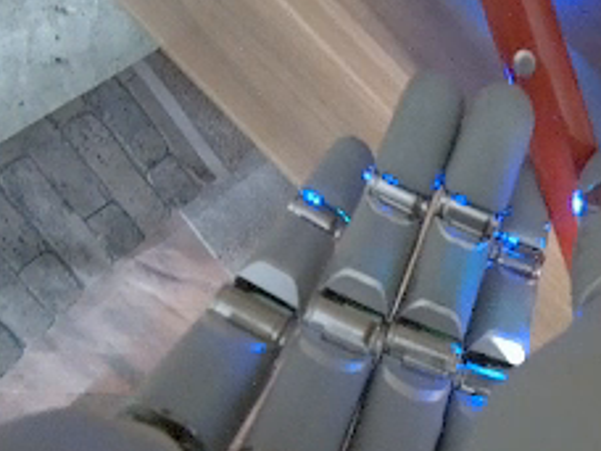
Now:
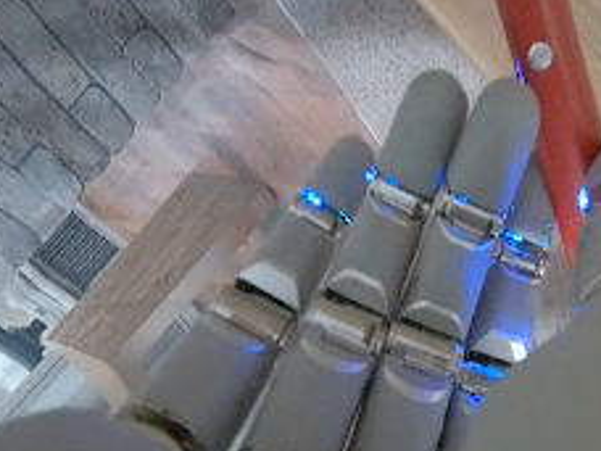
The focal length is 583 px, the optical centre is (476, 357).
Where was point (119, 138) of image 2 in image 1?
[4, 362]
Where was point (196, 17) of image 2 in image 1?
[103, 241]
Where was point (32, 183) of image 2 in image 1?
out of view
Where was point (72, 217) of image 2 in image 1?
out of view
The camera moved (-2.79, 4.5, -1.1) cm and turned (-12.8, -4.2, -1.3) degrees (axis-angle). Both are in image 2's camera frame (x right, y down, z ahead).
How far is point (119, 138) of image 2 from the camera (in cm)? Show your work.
Match in image 1: (4, 362)
Lens distortion: small, but non-square pixels can throw off triangulation
Estimated depth ≈ 36.6 cm
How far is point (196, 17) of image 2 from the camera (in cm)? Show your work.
Match in image 1: (103, 241)
Lens distortion: small, but non-square pixels can throw off triangulation
Estimated depth ≈ 36.7 cm
